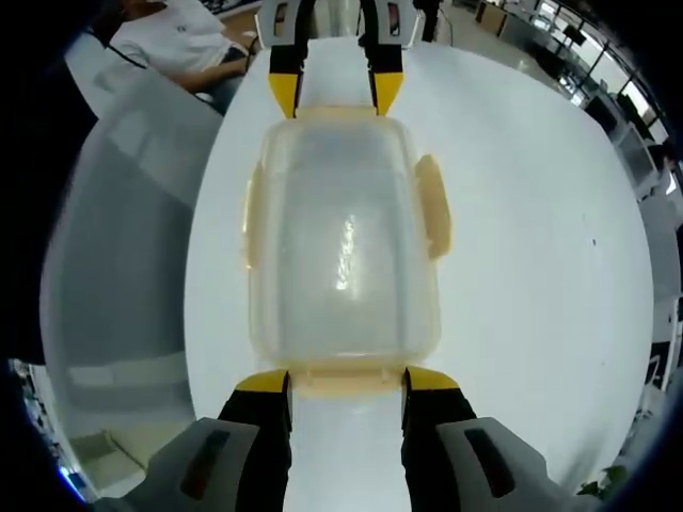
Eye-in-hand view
closer to viewer pixel (337, 245) vs pixel (474, 188) = pixel (337, 245)
pixel (466, 146) range from camera (inches) = 9
sensor-to-pixel (174, 262) distance (inches) = 9
camera depth of pixel (504, 205) (inches) = 8
camera-to-pixel (158, 268) distance (inches) = 8
camera range to pixel (356, 284) (inches) = 6
dist pixel (504, 205) to pixel (356, 284) (inches) = 8
est. distance pixel (158, 268) to pixel (466, 146) (inches) = 16
